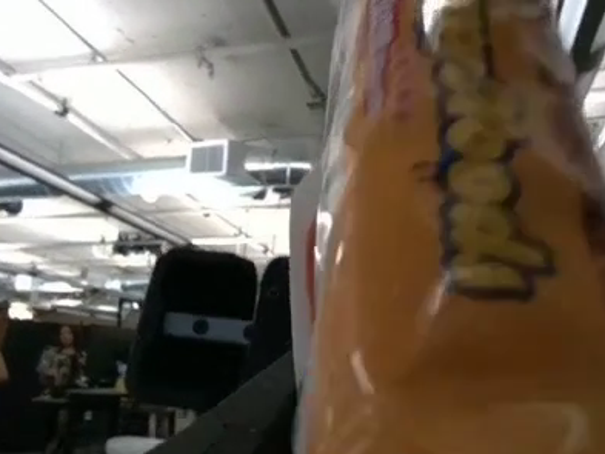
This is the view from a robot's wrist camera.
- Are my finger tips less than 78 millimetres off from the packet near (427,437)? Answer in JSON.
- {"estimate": true}
